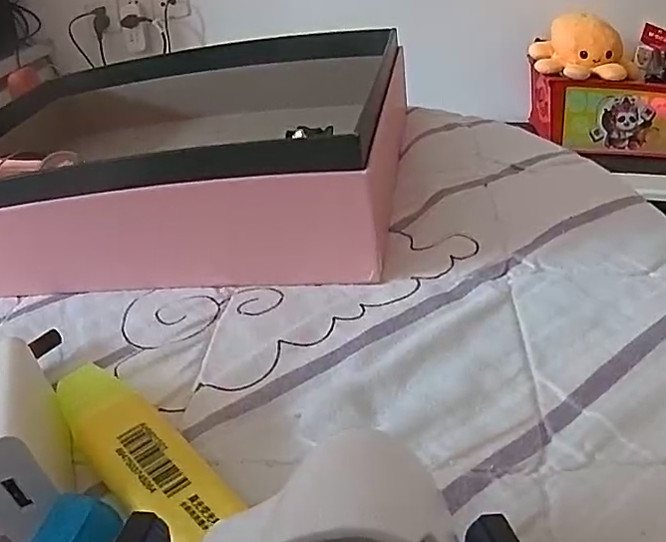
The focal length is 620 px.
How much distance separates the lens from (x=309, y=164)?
21.9cm

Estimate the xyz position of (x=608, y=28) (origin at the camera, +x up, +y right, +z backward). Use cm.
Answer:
(48.4, 52.4, -103.9)

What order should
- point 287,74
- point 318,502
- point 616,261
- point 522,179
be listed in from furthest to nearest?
1. point 287,74
2. point 522,179
3. point 616,261
4. point 318,502

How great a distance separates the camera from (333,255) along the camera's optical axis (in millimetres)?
234

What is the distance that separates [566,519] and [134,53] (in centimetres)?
142.5

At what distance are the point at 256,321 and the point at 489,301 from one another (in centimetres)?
8.4

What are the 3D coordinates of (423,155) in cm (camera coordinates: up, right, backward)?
(6.5, 5.0, -33.6)

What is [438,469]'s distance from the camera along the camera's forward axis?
15.4 cm

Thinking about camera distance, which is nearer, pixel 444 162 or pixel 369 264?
pixel 369 264

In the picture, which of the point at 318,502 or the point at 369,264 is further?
the point at 369,264

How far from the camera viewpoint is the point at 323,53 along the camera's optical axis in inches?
16.53

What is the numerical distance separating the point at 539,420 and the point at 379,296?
0.268ft

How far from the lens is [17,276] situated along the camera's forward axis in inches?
10.38

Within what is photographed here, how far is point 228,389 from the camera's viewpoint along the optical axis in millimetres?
192

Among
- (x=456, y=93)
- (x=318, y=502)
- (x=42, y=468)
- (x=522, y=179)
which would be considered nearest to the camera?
(x=318, y=502)

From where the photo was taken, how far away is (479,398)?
17.4 centimetres

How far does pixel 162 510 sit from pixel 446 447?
0.08 meters

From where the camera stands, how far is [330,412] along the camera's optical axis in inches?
6.96

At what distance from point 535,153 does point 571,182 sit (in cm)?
4.1

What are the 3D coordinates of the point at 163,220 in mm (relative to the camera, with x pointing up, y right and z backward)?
(21, -67, -237)

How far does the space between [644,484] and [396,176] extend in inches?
7.90

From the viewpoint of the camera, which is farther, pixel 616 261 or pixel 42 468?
pixel 616 261

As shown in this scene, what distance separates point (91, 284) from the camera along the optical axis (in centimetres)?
25.9
